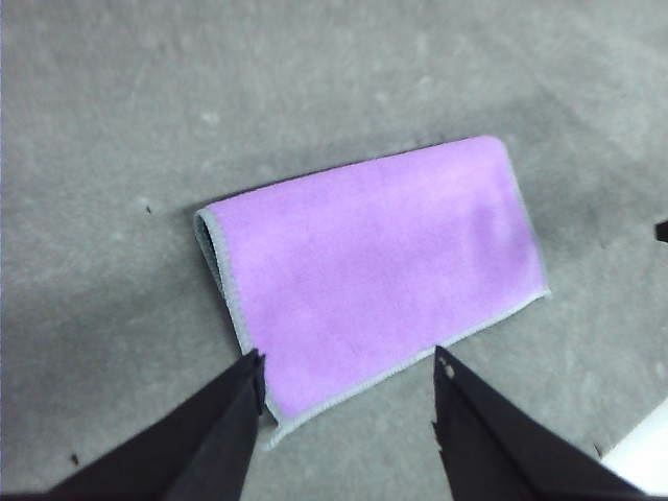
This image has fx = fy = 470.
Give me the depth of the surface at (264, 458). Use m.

0.247

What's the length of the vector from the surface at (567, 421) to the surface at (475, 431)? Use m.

0.291

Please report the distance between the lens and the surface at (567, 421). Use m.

0.336

